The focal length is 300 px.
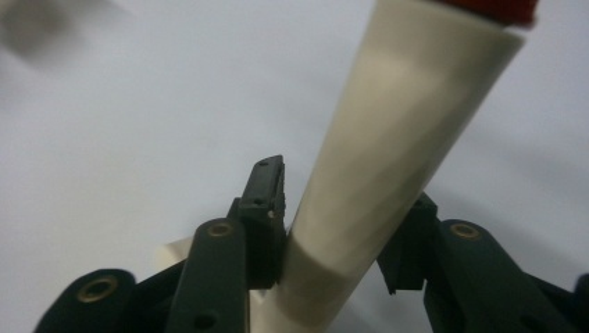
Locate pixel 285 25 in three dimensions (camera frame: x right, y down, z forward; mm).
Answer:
(-7, -111, 237)

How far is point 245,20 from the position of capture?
248mm

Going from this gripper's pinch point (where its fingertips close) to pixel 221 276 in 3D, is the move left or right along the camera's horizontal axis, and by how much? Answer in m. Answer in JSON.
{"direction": "left", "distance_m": 0.022}

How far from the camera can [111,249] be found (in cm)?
19.8

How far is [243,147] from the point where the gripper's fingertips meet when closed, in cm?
10.5

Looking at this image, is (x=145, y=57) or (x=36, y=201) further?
(x=145, y=57)

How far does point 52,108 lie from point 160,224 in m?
0.16

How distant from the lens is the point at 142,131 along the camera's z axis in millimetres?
227

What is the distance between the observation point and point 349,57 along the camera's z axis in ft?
0.71

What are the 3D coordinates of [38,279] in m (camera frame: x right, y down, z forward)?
(-0.171, 0.076, 0.201)

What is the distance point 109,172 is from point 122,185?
17mm

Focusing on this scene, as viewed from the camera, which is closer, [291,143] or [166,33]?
[291,143]

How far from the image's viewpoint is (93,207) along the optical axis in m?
0.21

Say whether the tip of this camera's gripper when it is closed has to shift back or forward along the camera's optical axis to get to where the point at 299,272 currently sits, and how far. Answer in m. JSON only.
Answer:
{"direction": "back", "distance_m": 0.031}

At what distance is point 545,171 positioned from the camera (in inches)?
6.51

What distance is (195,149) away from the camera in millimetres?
213

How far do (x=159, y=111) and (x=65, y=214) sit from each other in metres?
0.10

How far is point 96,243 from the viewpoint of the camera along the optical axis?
202 mm

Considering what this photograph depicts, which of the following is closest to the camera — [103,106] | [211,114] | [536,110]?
[536,110]

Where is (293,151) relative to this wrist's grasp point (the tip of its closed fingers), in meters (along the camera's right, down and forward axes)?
(-0.009, -0.016, 0.086)

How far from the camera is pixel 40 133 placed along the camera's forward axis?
0.25 m

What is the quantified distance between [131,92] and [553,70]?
29.6 centimetres

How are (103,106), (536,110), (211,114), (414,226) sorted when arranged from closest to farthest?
1. (414,226)
2. (536,110)
3. (211,114)
4. (103,106)

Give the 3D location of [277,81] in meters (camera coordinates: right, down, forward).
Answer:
(-0.012, -0.062, 0.220)

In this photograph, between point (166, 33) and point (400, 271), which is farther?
point (166, 33)

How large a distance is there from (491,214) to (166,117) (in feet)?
0.73

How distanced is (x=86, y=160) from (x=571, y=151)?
12.47 inches
